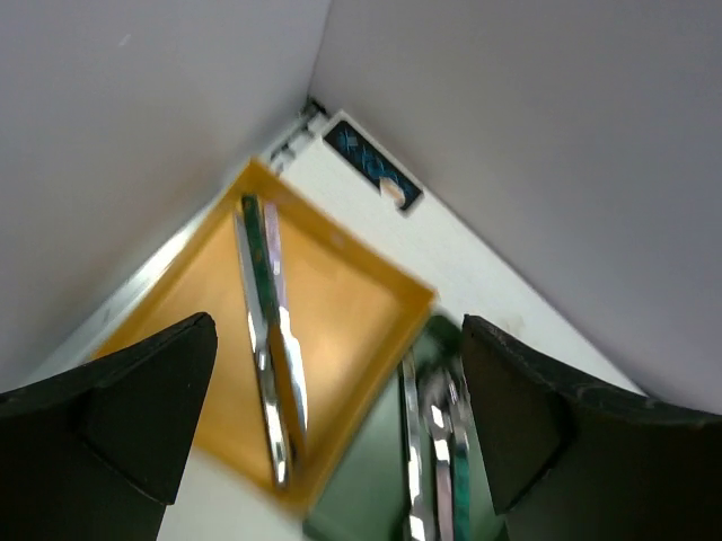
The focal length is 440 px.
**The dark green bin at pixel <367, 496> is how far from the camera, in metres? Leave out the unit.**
0.378

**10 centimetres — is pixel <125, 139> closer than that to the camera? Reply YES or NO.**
NO.

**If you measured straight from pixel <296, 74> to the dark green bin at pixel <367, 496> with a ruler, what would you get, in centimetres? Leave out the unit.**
36.9

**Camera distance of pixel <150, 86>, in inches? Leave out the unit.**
8.7

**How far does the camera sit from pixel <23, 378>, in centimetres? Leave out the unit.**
34.9

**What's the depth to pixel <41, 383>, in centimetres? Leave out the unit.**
8.8

